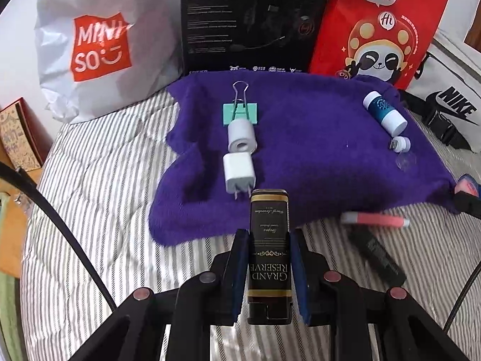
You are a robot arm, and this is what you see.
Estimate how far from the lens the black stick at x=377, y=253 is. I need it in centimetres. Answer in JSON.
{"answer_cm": 18.4}
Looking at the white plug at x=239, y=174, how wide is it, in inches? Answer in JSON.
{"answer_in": 1.1}
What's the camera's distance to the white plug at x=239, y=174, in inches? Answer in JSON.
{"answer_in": 7.5}
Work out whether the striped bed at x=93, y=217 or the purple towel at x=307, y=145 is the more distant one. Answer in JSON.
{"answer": "purple towel"}
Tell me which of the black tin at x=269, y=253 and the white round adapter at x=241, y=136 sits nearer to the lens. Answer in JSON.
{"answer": "black tin"}
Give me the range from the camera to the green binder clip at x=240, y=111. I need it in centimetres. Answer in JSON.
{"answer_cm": 25.5}
